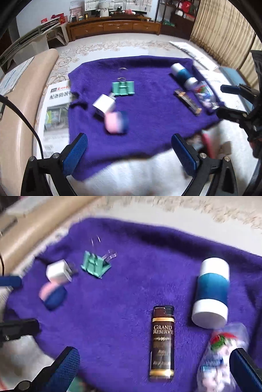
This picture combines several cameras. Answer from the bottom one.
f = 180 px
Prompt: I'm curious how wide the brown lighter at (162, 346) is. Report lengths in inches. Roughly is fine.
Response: 1 in

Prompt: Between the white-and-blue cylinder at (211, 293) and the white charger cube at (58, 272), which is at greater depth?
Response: The white charger cube

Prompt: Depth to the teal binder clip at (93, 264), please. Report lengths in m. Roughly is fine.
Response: 0.24 m

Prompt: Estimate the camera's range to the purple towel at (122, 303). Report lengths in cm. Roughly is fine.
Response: 21 cm

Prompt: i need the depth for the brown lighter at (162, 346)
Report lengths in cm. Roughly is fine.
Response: 16 cm

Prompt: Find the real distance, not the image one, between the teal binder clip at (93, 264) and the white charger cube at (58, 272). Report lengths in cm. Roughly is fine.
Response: 5 cm

